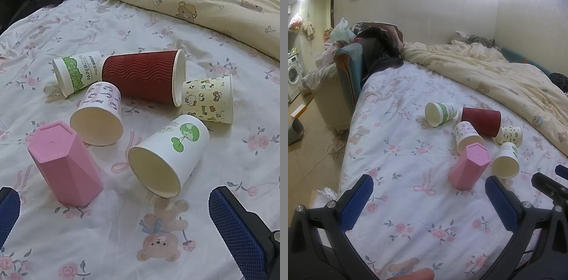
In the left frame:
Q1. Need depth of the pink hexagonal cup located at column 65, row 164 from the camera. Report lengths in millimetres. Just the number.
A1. 213

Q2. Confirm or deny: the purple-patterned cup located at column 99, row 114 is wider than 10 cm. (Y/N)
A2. N

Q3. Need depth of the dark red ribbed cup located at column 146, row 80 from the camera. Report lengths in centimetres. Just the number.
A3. 32

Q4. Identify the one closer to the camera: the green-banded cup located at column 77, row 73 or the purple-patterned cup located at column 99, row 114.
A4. purple-patterned cup

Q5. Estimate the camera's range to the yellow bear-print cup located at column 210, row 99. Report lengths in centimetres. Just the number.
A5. 28

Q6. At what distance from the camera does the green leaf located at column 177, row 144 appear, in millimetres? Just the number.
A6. 227

